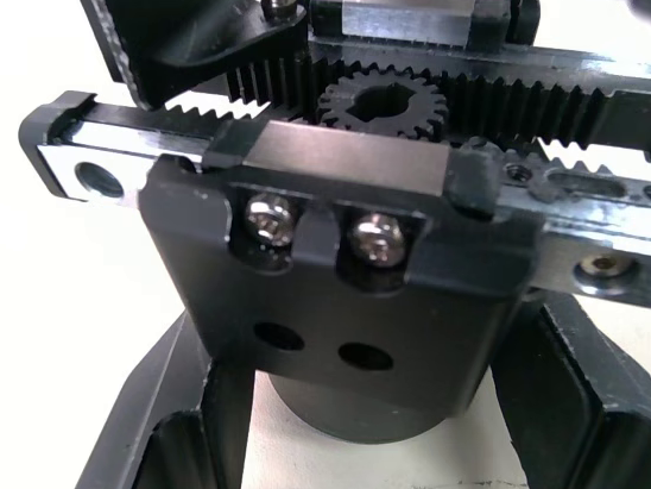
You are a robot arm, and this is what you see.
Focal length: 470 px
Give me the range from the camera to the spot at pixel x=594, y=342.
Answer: 6.5 centimeters
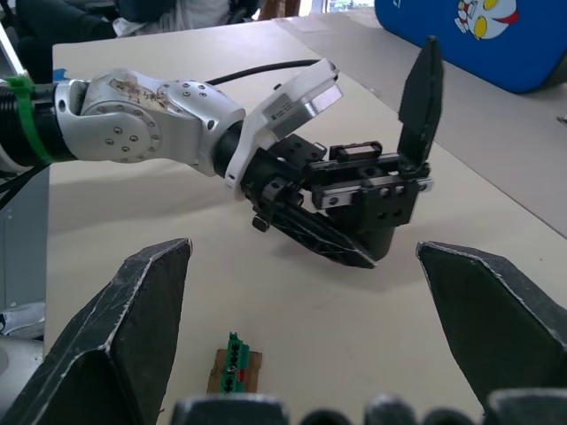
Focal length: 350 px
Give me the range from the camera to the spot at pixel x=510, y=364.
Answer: 6.8 centimeters
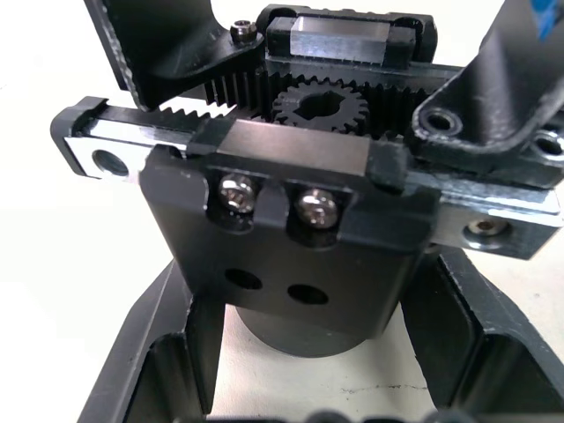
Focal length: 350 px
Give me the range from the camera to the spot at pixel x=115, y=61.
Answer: 6.5 centimeters
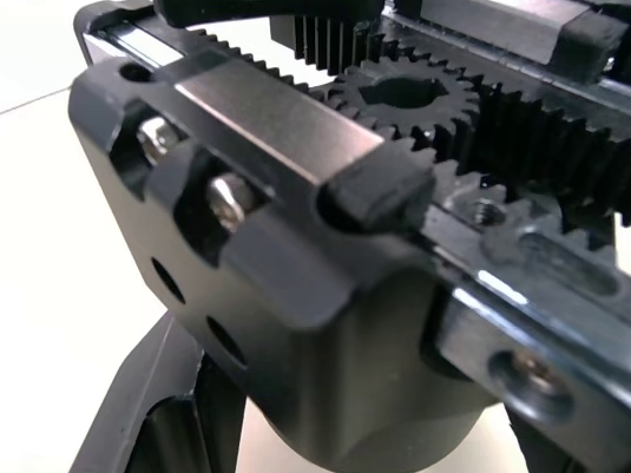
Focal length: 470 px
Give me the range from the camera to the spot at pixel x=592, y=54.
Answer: 5.9 centimeters
